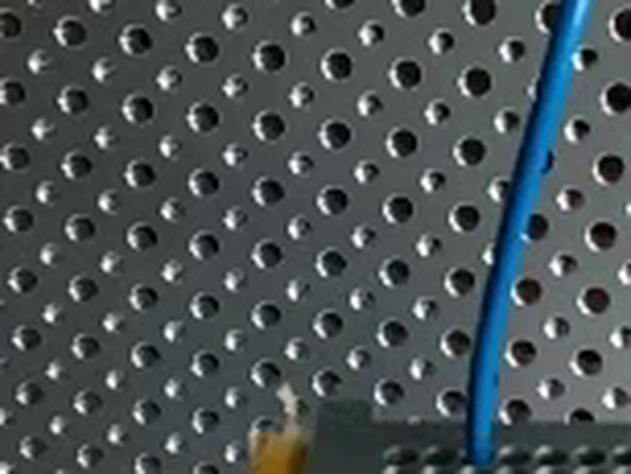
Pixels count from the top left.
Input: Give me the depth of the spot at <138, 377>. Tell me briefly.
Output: Approximately 16.2 inches.
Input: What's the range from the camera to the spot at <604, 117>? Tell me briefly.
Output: That's 13.3 inches.
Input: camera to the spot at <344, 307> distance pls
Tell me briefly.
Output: Estimated at 15.0 inches.
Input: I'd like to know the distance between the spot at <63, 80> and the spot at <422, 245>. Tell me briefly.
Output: They're about 4.6 inches apart.
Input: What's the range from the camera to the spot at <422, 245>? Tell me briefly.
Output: About 14.4 inches from the camera.
